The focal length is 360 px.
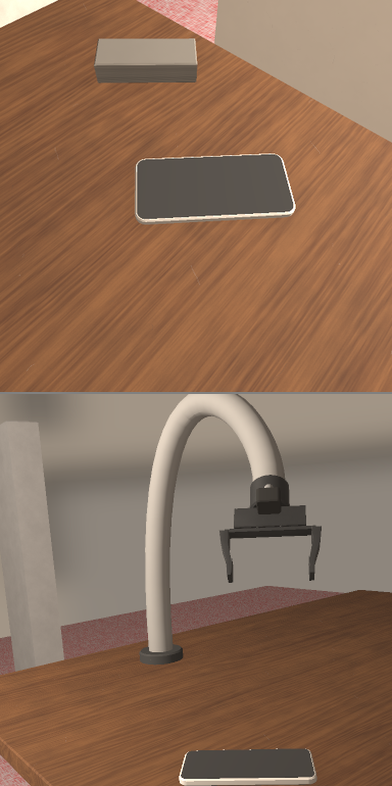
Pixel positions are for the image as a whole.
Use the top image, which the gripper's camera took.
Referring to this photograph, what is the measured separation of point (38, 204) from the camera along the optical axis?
1.093 feet

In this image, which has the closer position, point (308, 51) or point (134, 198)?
point (134, 198)

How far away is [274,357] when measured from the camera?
0.271 meters

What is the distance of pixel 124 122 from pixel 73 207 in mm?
118

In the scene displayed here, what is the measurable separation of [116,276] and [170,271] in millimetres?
46

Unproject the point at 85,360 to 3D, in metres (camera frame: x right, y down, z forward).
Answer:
(-0.083, 0.123, 0.263)

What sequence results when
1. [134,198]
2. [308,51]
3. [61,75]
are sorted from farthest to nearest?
[308,51] > [61,75] > [134,198]

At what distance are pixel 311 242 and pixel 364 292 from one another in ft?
0.191

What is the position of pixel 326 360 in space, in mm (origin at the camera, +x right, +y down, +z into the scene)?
(99, 124, 272)

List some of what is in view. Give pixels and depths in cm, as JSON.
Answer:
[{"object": "phone", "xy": [211, 188], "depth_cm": 34.1}, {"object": "block", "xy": [146, 61], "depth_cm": 41.0}]

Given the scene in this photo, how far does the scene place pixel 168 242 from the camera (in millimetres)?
318

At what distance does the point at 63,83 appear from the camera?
42.4 cm

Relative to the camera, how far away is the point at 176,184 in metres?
0.342

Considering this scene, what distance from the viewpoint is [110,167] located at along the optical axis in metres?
0.360

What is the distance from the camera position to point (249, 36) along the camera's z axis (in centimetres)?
84.4

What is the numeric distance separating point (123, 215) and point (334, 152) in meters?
0.231

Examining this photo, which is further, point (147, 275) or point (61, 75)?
point (61, 75)

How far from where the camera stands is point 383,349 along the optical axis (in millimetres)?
278
